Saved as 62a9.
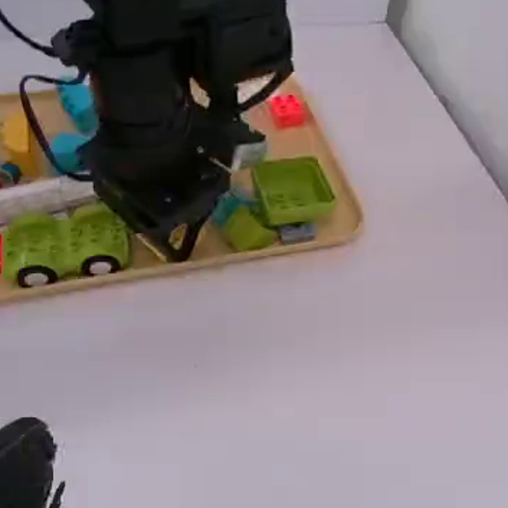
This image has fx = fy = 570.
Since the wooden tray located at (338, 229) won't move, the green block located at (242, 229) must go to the right in the image to meet it.
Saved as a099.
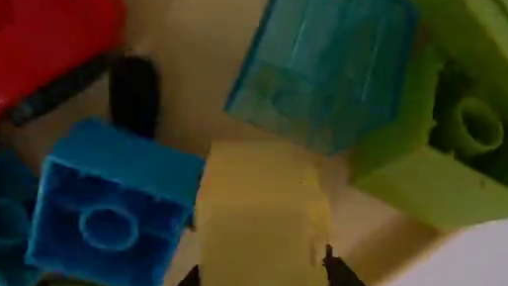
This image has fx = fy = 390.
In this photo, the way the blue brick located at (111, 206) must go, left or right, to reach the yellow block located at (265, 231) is right.
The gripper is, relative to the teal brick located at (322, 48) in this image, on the left.
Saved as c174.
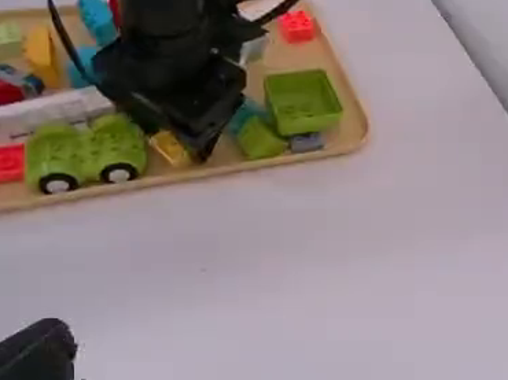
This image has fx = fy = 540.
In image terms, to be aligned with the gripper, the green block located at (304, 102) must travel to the right.
